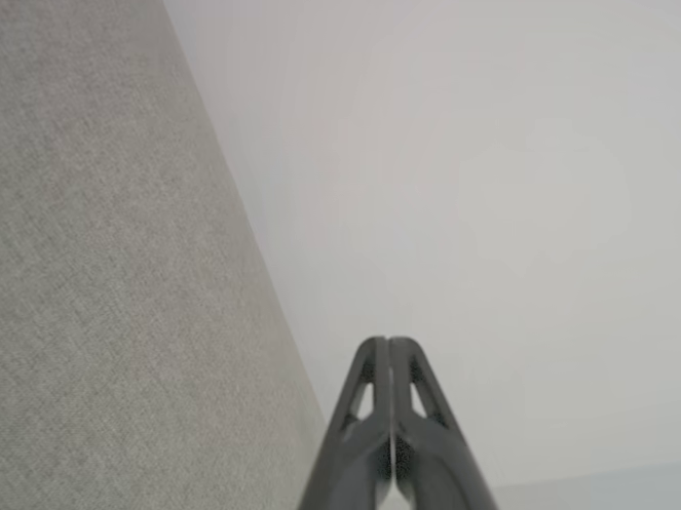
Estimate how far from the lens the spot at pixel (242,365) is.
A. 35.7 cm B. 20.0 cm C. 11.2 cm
A

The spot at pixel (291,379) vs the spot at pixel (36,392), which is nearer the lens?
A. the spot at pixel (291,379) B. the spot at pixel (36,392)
B

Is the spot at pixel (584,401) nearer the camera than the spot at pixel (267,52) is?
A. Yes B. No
B

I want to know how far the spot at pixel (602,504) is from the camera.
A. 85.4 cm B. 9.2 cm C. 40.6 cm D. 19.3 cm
A

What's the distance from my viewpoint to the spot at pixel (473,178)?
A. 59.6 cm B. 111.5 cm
A

